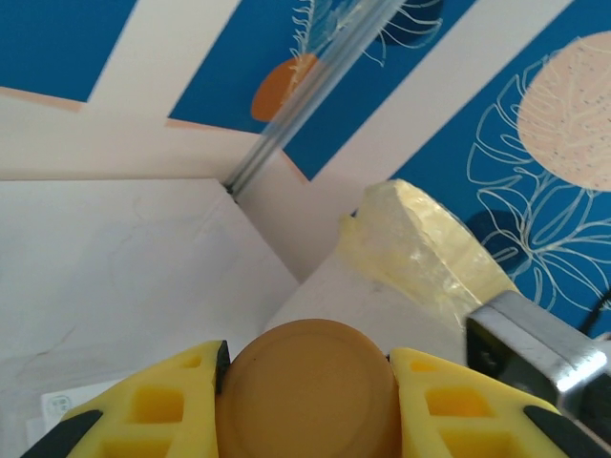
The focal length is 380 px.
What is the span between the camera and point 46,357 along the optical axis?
35.4 cm

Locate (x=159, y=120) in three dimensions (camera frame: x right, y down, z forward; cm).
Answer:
(-21.8, -16.1, 55.8)

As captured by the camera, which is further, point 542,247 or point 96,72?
point 542,247

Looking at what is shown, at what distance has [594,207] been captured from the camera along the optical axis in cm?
56.4

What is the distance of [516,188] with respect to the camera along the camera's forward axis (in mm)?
611

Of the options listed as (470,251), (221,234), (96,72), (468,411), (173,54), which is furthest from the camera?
(221,234)

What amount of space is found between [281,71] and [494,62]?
1.161 ft

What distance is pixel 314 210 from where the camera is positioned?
79.1 centimetres

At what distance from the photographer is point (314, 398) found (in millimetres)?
68

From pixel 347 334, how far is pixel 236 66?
1.884 feet

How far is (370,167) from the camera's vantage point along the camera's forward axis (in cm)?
72.5

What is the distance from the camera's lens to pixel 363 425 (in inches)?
2.42

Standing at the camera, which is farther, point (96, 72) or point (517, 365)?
point (96, 72)

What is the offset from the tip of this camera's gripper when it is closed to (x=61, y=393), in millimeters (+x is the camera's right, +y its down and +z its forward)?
(-197, 97, 204)

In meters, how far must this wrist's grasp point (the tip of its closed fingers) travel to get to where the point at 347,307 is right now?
0.344

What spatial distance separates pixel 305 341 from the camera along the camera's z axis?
8.1 cm

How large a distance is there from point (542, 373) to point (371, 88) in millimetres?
662

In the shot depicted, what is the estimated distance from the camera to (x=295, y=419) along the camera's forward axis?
6.0 centimetres

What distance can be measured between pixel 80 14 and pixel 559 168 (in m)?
0.666

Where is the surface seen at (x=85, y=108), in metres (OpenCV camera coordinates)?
(-0.272, -0.148, 0.458)

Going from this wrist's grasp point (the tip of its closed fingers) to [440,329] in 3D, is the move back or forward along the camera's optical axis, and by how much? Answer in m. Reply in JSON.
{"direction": "forward", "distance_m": 0.274}

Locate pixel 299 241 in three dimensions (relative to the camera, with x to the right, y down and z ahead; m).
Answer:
(-0.015, 0.029, 0.817)

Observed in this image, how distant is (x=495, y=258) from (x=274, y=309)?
0.386m

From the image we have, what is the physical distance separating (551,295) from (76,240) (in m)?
0.704

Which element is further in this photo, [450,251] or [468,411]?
[450,251]

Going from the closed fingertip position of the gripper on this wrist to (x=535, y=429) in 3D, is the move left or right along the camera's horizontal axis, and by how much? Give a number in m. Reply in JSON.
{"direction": "right", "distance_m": 0.034}

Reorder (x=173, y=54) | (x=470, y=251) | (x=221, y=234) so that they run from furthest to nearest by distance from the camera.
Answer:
(x=221, y=234) > (x=470, y=251) > (x=173, y=54)
